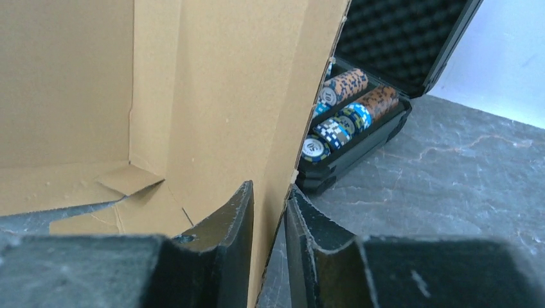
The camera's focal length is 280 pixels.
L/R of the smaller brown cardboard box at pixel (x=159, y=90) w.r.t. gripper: left
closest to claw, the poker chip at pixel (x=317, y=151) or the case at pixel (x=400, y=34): the poker chip
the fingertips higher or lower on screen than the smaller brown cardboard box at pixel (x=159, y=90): lower
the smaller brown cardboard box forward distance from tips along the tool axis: 6 inches
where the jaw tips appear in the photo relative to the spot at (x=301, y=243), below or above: above
